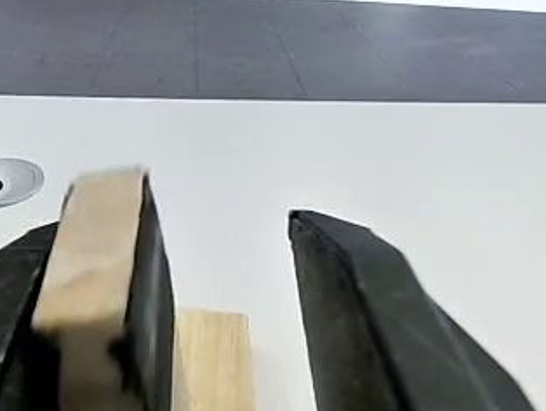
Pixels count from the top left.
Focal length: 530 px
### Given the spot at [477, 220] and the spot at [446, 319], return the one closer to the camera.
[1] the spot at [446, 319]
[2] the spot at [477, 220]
[1] the spot at [446, 319]

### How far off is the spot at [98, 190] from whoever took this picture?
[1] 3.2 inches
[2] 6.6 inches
[1] 3.2 inches

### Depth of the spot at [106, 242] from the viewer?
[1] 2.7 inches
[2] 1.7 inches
[1] 2.7 inches

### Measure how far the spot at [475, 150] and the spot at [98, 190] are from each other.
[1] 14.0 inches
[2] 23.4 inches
[1] 14.0 inches

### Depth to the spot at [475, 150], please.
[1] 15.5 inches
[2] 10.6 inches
[1] 15.5 inches

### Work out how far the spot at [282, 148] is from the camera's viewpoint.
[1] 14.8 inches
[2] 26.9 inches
[1] 14.8 inches

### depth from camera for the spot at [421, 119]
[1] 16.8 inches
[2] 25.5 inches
[1] 16.8 inches

